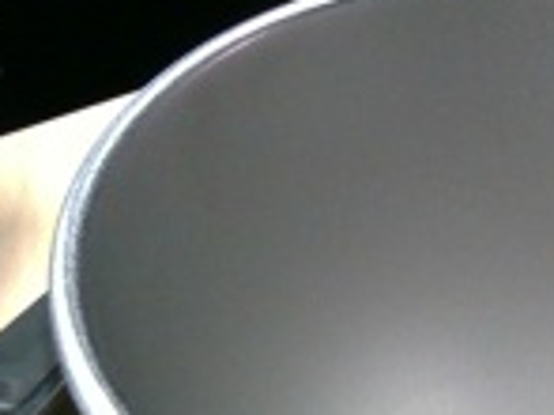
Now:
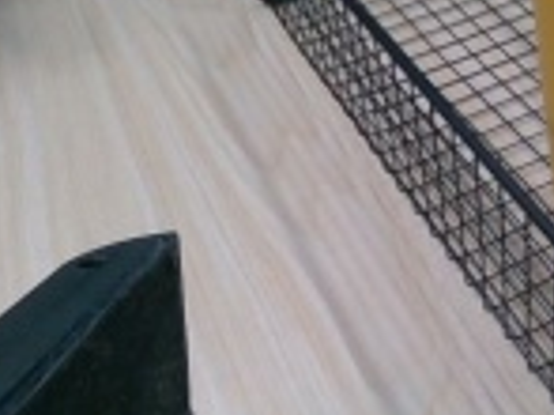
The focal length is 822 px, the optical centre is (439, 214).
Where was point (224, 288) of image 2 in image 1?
out of view
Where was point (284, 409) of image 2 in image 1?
out of view
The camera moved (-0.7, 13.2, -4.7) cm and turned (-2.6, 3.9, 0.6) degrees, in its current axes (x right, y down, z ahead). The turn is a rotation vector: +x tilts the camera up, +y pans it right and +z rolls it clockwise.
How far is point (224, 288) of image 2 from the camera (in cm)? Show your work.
In image 1: out of view, so can't triangulate
Depth ≈ 28.5 cm
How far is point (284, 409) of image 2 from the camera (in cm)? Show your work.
In image 1: out of view, so can't triangulate
Depth ≈ 25.0 cm
